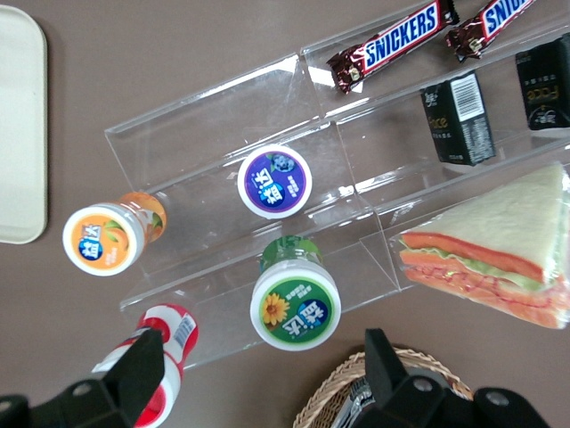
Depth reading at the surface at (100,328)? About 45.2 cm.
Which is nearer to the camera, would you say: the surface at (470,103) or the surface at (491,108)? The surface at (470,103).
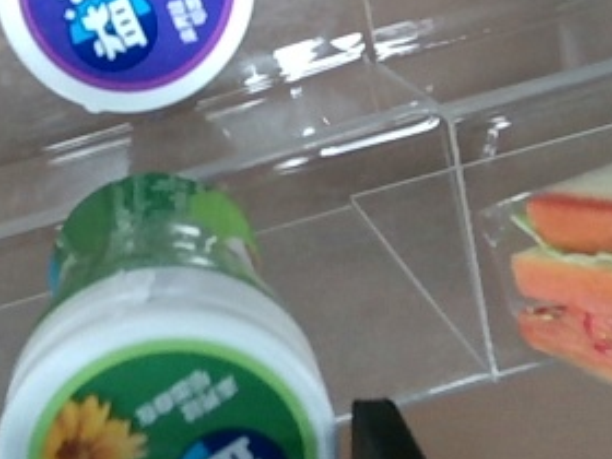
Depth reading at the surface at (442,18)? About 35.7 cm.
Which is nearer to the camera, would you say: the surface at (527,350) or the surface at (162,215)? The surface at (162,215).
